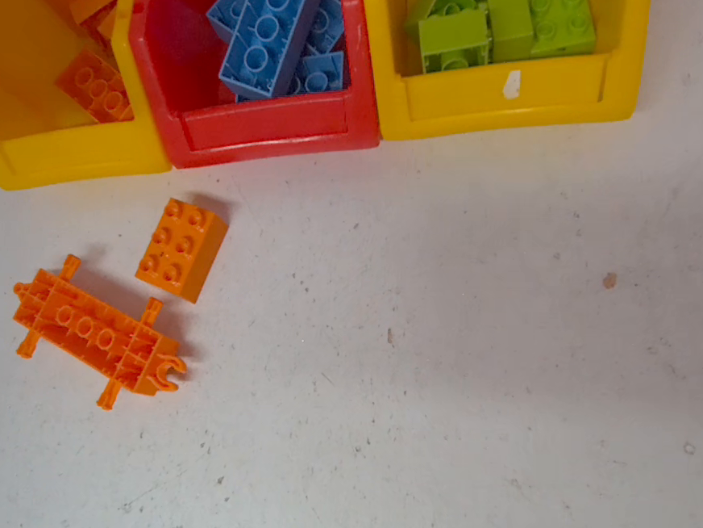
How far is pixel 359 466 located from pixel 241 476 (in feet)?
0.21

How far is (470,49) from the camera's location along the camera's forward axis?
0.26 meters

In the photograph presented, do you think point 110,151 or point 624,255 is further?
point 110,151

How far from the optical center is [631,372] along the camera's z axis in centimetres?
24.9

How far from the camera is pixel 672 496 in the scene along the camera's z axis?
0.755ft

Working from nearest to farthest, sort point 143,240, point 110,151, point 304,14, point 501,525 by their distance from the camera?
point 501,525
point 304,14
point 110,151
point 143,240

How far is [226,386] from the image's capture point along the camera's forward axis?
29.3cm

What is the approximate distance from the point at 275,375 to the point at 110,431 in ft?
0.33

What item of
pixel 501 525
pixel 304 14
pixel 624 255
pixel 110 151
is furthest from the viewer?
pixel 110 151

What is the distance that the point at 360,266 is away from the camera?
296 mm

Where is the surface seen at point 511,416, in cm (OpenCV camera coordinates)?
(7.5, 6.9, 25.5)

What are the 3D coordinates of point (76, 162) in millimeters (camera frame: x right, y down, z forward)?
(-162, -55, 319)

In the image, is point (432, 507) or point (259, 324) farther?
point (259, 324)

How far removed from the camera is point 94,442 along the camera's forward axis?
301 millimetres

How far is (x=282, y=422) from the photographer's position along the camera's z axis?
0.28 metres

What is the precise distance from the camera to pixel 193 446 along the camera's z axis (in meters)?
0.29

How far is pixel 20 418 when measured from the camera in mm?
317

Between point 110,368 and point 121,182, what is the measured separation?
121 millimetres

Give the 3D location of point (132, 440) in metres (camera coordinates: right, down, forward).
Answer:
(-0.122, 0.092, 0.296)

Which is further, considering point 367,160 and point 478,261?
point 367,160

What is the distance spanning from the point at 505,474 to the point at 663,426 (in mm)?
72

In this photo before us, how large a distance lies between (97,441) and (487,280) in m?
0.23

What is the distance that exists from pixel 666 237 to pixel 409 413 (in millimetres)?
148
